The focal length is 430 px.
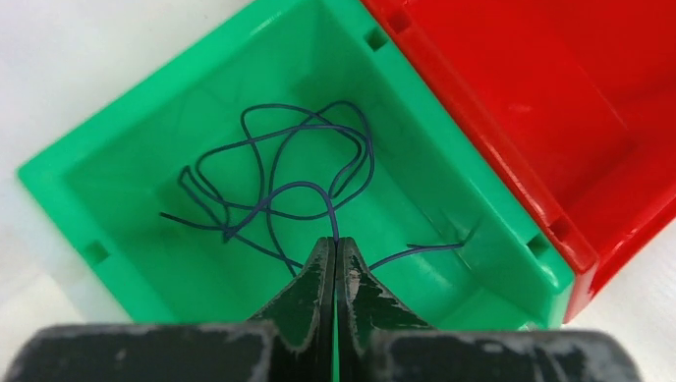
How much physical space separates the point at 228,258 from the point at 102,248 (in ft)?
0.259

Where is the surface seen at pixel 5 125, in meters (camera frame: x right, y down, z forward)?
(-0.158, -0.031, 0.201)

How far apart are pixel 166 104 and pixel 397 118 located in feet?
0.254

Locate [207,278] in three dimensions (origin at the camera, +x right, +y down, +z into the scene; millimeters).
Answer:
(-59, 40, 193)

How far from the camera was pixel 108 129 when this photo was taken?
12.9 cm

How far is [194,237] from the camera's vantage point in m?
0.200

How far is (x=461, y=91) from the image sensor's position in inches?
5.49

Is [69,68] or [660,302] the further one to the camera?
[660,302]

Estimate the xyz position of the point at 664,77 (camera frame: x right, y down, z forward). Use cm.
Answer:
(14.9, -5.2, 18.9)

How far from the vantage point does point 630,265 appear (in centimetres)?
22.7

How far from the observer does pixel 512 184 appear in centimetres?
14.0

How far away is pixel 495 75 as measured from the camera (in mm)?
222

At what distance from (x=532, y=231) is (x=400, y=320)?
0.083m

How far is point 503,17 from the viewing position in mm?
224

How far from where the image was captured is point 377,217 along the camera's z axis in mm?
212

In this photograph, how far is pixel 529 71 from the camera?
0.224 m

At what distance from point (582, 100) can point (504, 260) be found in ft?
0.396

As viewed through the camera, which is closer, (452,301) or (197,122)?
(197,122)

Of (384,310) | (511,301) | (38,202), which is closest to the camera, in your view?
(384,310)

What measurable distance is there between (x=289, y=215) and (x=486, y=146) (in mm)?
103

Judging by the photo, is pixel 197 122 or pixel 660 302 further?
pixel 660 302

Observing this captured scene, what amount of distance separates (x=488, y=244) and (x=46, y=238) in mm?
197

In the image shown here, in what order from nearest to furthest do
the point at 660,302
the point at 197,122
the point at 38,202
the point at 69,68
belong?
the point at 38,202 → the point at 197,122 → the point at 69,68 → the point at 660,302
